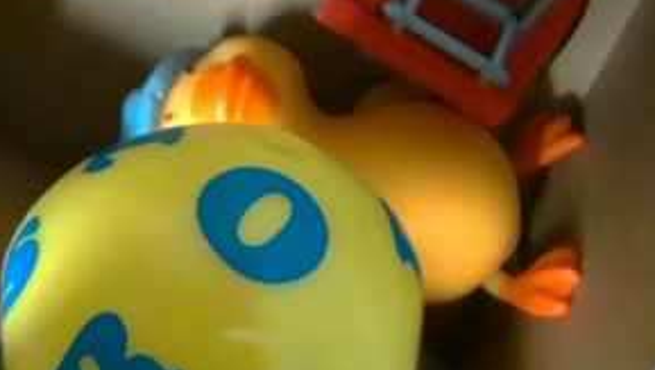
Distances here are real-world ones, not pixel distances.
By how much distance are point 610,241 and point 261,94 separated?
0.264 ft

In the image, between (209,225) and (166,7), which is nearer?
(209,225)

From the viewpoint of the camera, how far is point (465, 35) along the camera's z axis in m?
0.16

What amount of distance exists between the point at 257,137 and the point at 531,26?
0.09m

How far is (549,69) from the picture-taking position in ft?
0.70

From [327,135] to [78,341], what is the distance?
10.4 cm

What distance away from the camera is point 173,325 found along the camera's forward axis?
2.83 inches

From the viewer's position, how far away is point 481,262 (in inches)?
7.27

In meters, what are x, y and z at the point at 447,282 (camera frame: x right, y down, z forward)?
(0.028, 0.023, 0.185)

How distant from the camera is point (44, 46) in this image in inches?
8.13

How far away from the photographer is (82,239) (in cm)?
7.6

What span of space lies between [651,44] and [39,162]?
6.65 inches

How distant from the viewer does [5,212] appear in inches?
7.05

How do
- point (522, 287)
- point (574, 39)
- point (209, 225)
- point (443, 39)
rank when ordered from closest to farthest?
1. point (209, 225)
2. point (443, 39)
3. point (522, 287)
4. point (574, 39)

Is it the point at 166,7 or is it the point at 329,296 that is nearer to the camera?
the point at 329,296

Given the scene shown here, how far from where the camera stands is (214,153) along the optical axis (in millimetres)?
82

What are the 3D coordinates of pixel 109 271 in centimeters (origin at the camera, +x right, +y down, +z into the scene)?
(-2.2, 0.9, 7.4)

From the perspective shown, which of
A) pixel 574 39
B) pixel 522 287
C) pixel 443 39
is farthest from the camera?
pixel 574 39

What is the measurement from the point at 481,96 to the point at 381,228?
8.9 cm

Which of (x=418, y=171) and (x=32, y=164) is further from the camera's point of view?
(x=32, y=164)

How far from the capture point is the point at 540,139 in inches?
8.06

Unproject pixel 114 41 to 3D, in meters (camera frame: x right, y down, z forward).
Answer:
(-0.062, -0.042, 0.207)

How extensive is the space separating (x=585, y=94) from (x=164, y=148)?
16.1cm
